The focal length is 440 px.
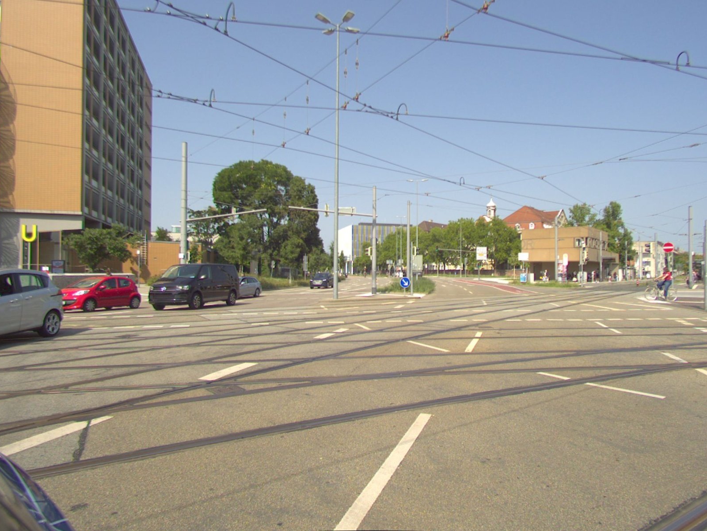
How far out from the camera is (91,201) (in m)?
53.7

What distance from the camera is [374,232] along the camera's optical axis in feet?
99.4

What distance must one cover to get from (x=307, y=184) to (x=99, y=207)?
2974cm

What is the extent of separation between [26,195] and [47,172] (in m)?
3.12

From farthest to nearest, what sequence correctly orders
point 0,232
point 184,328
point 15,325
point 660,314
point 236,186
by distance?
point 236,186
point 0,232
point 660,314
point 184,328
point 15,325

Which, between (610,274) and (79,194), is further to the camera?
(610,274)

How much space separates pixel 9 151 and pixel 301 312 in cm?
4773

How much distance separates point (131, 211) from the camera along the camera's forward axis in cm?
7539

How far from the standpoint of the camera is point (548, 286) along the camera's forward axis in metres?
41.3

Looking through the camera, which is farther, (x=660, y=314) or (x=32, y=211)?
(x=32, y=211)

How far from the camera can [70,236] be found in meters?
46.7

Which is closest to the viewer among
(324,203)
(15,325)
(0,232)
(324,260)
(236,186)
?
(15,325)

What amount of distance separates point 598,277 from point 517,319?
50565 mm

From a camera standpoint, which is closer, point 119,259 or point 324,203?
point 324,203

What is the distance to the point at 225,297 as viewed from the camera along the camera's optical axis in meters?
20.7

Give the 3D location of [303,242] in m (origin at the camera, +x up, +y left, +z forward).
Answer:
(3.82, 8.51, 75.90)

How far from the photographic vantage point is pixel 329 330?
11083mm

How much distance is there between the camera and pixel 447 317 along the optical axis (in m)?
14.1

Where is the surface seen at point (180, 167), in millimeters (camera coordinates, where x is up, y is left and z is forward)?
(6875, 12382, 32290)

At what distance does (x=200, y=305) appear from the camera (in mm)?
18763

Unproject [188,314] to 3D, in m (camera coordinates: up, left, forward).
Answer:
(-1.69, 5.81, 15.83)

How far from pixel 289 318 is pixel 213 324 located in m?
2.36

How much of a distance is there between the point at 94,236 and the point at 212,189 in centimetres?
2978
